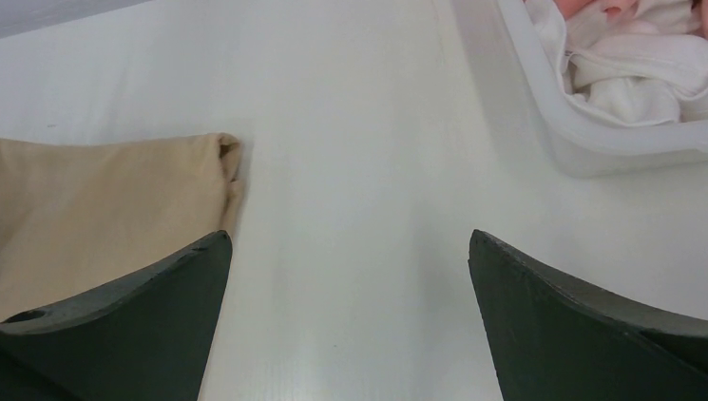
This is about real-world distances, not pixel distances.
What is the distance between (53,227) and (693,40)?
0.488 meters

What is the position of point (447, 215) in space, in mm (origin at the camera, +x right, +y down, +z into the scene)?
(69, 11, 305)

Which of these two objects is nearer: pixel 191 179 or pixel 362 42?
pixel 191 179

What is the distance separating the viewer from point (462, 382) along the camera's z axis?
257 millimetres

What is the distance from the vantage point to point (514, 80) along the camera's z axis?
1.128 feet

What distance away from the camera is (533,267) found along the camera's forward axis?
0.349 feet

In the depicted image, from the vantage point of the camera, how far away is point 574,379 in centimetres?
8.0

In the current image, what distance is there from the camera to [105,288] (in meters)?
0.093

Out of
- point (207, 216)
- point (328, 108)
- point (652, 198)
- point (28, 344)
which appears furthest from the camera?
point (328, 108)

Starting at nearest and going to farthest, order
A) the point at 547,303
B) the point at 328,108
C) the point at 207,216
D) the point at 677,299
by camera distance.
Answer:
the point at 547,303 < the point at 677,299 < the point at 207,216 < the point at 328,108

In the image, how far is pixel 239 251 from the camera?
0.329 m

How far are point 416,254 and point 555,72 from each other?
0.148 metres

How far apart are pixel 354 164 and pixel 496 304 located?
23.0 cm

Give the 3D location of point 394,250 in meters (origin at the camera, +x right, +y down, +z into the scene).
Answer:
(0.030, 0.036, 0.302)

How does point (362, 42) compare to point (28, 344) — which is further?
point (362, 42)

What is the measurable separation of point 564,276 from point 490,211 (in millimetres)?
205

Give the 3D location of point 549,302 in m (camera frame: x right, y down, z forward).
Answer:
(0.043, 0.022, 0.089)

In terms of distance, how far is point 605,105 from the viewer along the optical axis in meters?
0.223

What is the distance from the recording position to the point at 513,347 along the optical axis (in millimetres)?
110

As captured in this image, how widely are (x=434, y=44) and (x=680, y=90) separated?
0.212 metres

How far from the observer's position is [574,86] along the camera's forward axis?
25.4 centimetres

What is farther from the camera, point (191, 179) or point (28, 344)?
point (191, 179)

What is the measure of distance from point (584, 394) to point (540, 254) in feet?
0.720
